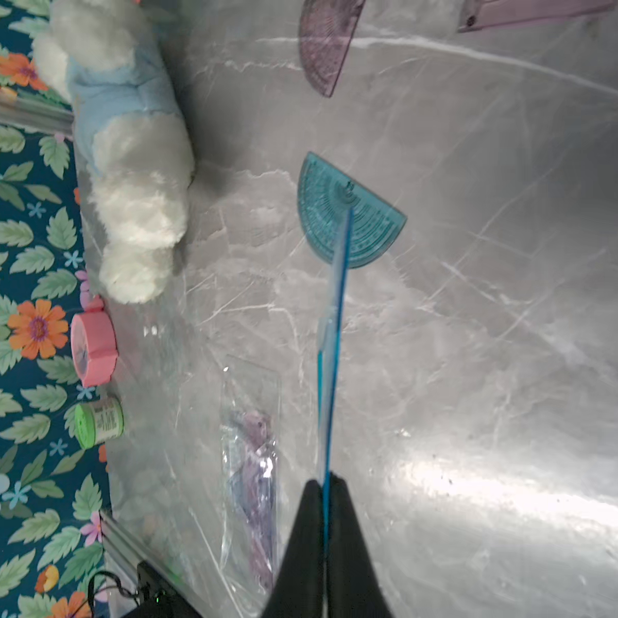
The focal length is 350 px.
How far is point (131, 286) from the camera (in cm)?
34.6
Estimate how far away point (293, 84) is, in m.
0.270
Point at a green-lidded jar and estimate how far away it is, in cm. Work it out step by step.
Pixel: (100, 421)
Edges: (93, 402), (103, 441)
Size in pixels = √((103 − 93)² + (441 − 402)²) = 40 px
Physical size ≈ 6.2 cm
Distance from the camera = focal length × physical size / size in pixels = 350 × 6.2 / 40 = 54.2 cm
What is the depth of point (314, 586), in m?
0.062
